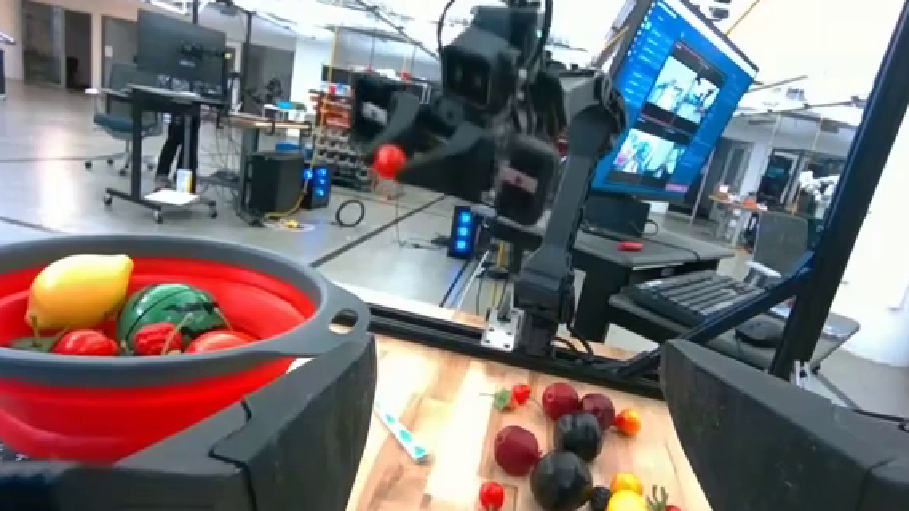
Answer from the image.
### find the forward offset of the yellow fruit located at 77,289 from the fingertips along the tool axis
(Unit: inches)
6.8 in ahead.

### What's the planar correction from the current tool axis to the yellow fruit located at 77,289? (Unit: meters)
The in-plane displacement from the gripper axis to the yellow fruit located at 77,289 amounts to 0.237 m to the left and 0.056 m down.

